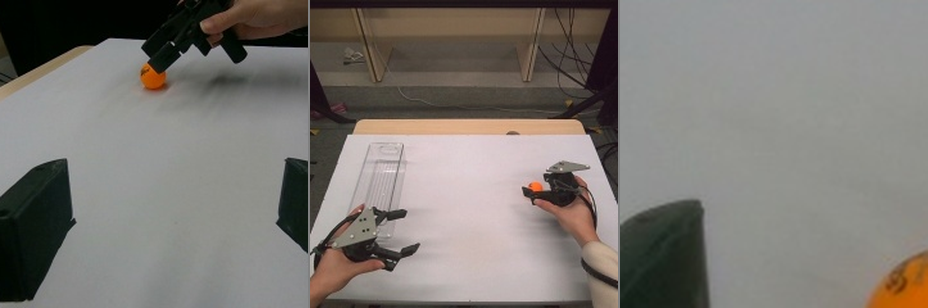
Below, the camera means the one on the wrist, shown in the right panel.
[INFO] the spot at pixel (629, 251) vs the spot at pixel (694, 140) closest: The spot at pixel (629, 251)
[INFO] distance from camera to the spot at pixel (853, 269): 153 mm
[INFO] depth difference (the spot at pixel (744, 51) farther than the spot at pixel (881, 209)): 53 mm
